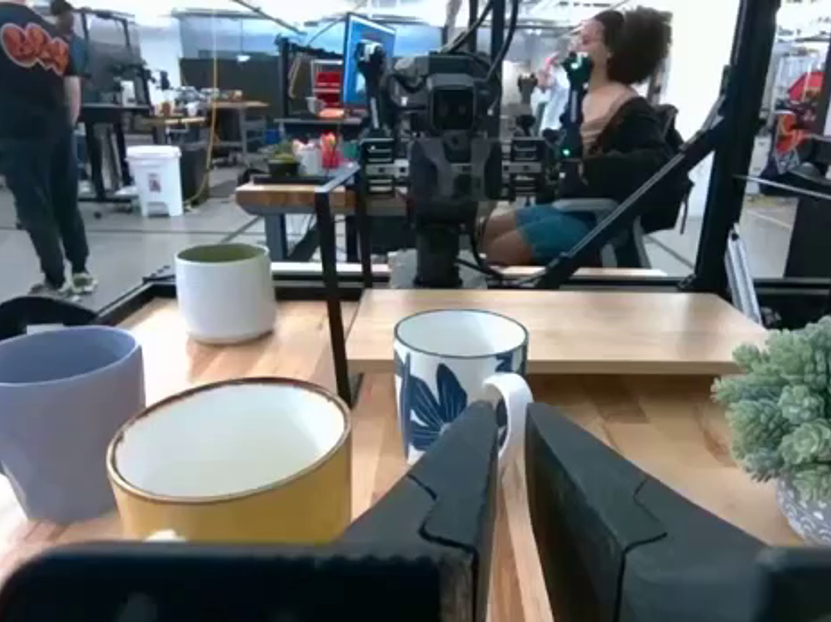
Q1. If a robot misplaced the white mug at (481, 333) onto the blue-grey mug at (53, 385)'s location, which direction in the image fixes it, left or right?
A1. Right

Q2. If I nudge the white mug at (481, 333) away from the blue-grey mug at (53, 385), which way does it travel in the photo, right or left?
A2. Right

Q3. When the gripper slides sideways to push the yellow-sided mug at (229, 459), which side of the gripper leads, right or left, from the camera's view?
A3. Left

